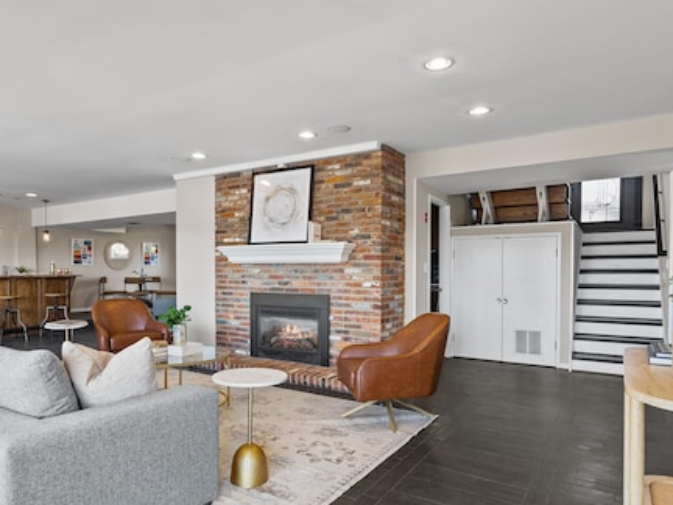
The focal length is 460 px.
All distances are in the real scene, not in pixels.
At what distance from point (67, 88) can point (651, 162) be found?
5.12 m

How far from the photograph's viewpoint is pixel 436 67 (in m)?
3.06

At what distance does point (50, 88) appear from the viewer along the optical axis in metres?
3.24

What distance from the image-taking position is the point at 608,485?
2.68 m

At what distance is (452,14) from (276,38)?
0.94 metres

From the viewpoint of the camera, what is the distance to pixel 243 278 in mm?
5667

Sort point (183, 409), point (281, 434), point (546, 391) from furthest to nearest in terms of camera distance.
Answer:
point (546, 391), point (281, 434), point (183, 409)

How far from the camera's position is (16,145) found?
15.4 ft

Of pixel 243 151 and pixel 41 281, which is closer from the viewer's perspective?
pixel 243 151

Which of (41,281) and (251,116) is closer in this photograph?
(251,116)

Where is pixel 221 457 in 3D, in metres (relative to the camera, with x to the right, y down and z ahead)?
(-0.74, 1.31, 2.86)

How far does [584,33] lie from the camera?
105 inches

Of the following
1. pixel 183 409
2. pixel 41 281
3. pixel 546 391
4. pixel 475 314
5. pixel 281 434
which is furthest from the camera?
pixel 41 281

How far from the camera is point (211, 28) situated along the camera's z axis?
250cm

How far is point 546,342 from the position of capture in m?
5.77

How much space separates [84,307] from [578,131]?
10.8 meters

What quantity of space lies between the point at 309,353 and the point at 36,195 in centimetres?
593

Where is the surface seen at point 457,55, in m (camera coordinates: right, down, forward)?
(0.72, -1.19, 2.90)

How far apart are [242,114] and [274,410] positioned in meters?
2.51

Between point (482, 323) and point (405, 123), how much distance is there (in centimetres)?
317

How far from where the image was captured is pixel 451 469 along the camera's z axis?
283cm

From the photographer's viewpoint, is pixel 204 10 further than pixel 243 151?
No

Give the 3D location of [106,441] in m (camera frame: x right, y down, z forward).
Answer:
(-0.94, 0.77, 1.79)
